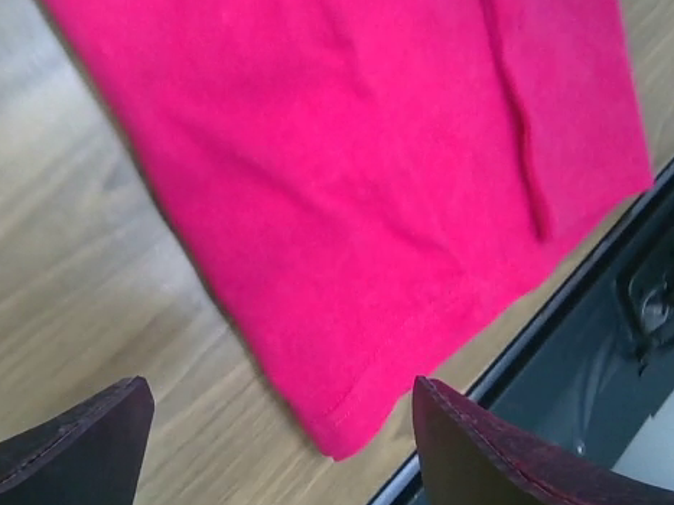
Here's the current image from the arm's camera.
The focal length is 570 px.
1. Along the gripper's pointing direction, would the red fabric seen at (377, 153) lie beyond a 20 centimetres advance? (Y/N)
N
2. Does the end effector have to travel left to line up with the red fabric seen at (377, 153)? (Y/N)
N
